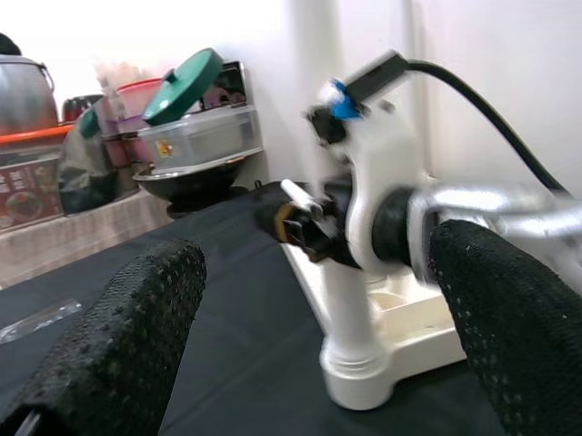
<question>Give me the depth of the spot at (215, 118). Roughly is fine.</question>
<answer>About 39 inches.</answer>
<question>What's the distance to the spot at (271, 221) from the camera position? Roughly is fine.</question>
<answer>The depth is 10 inches.</answer>
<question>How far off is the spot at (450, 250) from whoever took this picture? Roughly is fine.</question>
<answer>That's 4 inches.</answer>
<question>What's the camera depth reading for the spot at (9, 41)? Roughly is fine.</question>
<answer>Estimated at 42 inches.</answer>
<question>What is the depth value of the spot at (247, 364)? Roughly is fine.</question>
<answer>I'd say 14 inches.</answer>
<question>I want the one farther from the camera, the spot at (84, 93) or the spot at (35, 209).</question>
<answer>Probably the spot at (84, 93).</answer>
